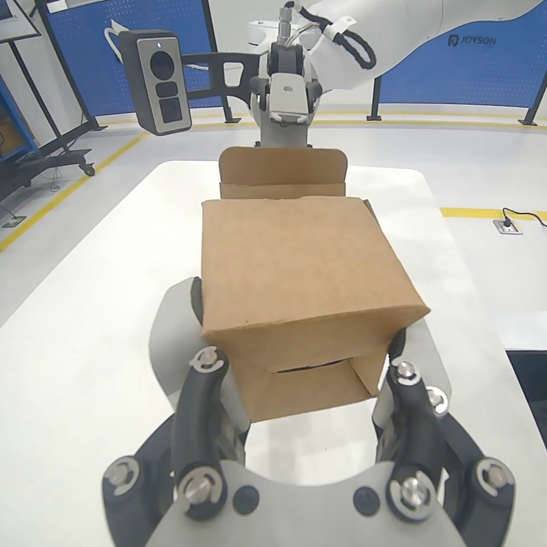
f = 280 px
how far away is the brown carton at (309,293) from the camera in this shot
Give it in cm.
10.7
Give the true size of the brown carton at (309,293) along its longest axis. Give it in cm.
15.9
